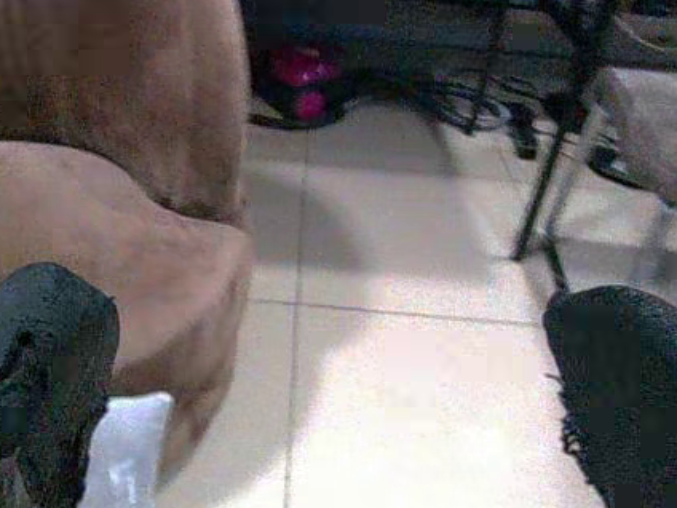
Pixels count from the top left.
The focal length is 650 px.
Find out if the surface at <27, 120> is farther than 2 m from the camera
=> No
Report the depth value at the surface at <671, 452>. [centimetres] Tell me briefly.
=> From where the picture was taken, the surface at <671, 452> is about 7.9 cm away.
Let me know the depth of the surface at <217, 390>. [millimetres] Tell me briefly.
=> The distance between the lens and the surface at <217, 390> is 891 mm.
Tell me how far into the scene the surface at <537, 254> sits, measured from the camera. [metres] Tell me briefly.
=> In camera coordinates, the surface at <537, 254> has a depth of 1.424 m.
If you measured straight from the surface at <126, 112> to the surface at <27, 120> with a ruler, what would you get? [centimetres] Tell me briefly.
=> The estimated distance from the surface at <27, 120> to the surface at <126, 112> is 19.8 cm.
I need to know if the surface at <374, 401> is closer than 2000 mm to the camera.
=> Yes
